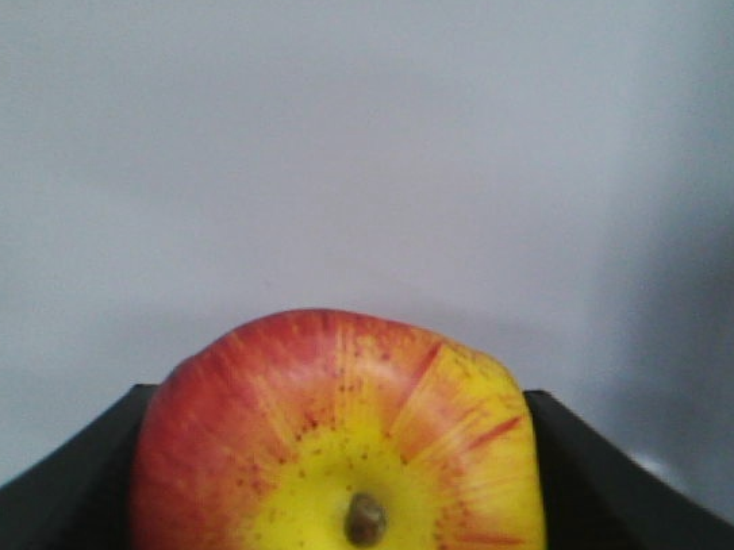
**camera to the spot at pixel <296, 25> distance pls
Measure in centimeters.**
15.3 centimeters.

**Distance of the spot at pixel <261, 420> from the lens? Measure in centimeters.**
9.6 centimeters.

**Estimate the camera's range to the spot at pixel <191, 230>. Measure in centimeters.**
16.4 centimeters.

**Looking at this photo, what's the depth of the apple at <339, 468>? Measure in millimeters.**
82 millimeters.

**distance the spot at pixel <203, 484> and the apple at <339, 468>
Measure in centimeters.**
2.4 centimeters.

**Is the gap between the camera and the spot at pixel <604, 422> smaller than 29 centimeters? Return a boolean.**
True

